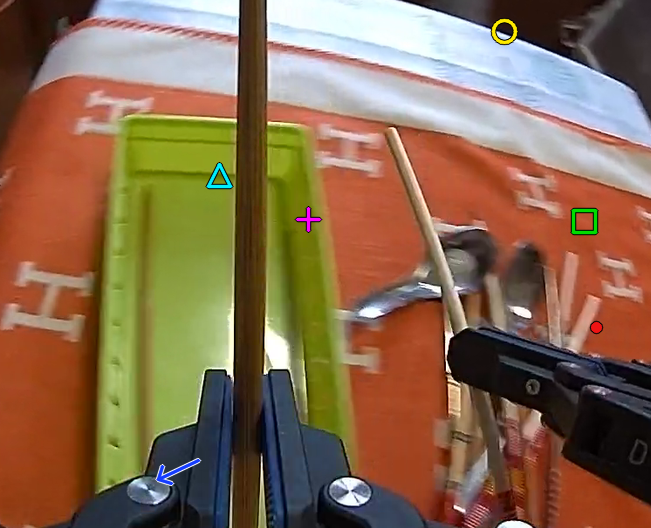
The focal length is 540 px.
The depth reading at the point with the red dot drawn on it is 390 millimetres.
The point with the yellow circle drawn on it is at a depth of 1155 millimetres.
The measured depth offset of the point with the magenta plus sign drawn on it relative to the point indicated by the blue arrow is 236 millimetres.
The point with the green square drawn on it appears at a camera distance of 446 millimetres.
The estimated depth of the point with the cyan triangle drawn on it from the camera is 349 millimetres.
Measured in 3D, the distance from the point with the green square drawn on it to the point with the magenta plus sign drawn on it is 281 millimetres.
